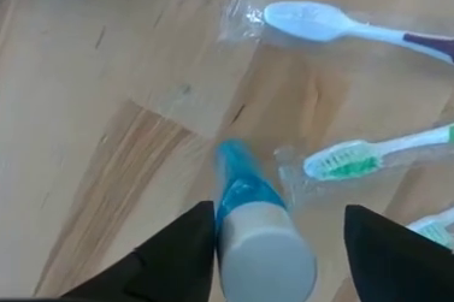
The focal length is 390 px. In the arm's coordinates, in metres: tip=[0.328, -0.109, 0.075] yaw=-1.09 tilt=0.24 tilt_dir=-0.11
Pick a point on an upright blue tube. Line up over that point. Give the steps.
Upright blue tube: at (254, 241)
Spot straight below the gripper: (281, 220)
Offset right in the picture ≈ -0.011 m
Offset up in the picture ≈ 0.001 m
Picture right, in the arm's axes = (cos(yaw), sin(yaw)) = (cos(-1.09), sin(-1.09)) = (0.462, -0.887)
Picture up, in the arm's axes = (-sin(yaw), cos(yaw)) = (0.887, 0.462)
Move = offset right × picture right + offset up × picture up = -0.011 × (0.462, -0.887) + 0.001 × (0.887, 0.462) = (-0.004, 0.010) m
Goal = tip + move = (0.328, -0.109) + (-0.004, 0.010) = (0.324, -0.099) m
Distance to move = √((-0.004)² + 0.010²) = 0.011 m
Lined up before the move (within 0.02 m)? 0.011 < 0.02, so yes
